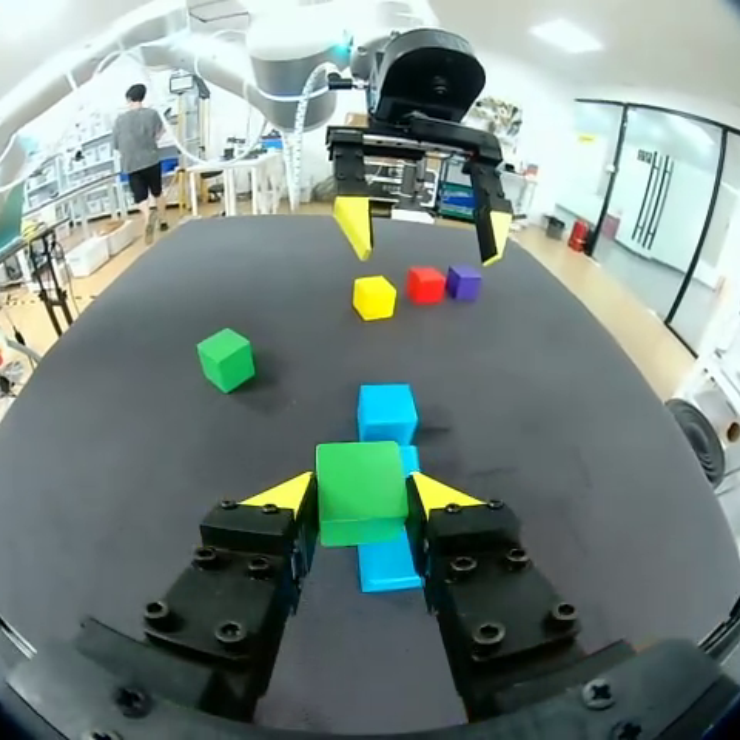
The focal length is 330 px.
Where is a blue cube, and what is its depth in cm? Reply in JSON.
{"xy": [386, 407], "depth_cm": 18.7}
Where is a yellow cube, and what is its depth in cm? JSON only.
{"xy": [375, 293], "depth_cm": 29.8}
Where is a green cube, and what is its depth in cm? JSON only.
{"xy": [358, 474], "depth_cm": 9.9}
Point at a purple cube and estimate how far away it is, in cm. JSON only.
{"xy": [464, 278], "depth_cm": 35.0}
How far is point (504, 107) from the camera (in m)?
3.204
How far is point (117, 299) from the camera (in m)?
0.299
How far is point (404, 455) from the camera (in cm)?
16.1
